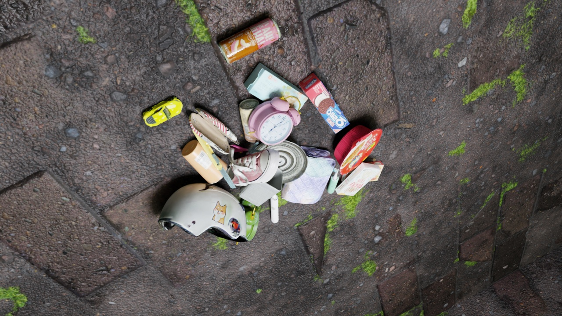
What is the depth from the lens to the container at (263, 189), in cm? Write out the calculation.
Edge pixels: (239, 196), (282, 173)
Actual size parallel to the image plane: about 15.0 cm
Size in the image = sqrt((282 - 239)^2 + (196 - 173)^2) = 49 px
Focal length: about 400 px
Distance = focal length * actual size / size in the image = 400 * 15.0 / 49 = 122.4 cm
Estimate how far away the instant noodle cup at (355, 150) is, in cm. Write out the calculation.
Edge pixels: (382, 129), (339, 172)
Actual size parallel to the image plane: about 19.5 cm
Size in the image = sqrt((382 - 339)^2 + (172 - 129)^2) = 61 px
Distance = focal length * actual size / size in the image = 400 * 19.5 / 61 = 127.9 cm
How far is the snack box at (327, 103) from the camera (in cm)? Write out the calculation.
Edge pixels: (305, 77), (343, 128)
Actual size parallel to the image plane: about 18.9 cm
Size in the image = sqrt((343 - 305)^2 + (128 - 77)^2) = 64 px
Distance = focal length * actual size / size in the image = 400 * 18.9 / 64 = 118.1 cm
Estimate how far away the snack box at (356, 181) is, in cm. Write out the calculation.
Edge pixels: (338, 194), (376, 164)
Actual size parallel to the image plane: about 17.1 cm
Size in the image = sqrt((376 - 338)^2 + (194 - 164)^2) = 48 px
Distance = focal length * actual size / size in the image = 400 * 17.1 / 48 = 142.5 cm
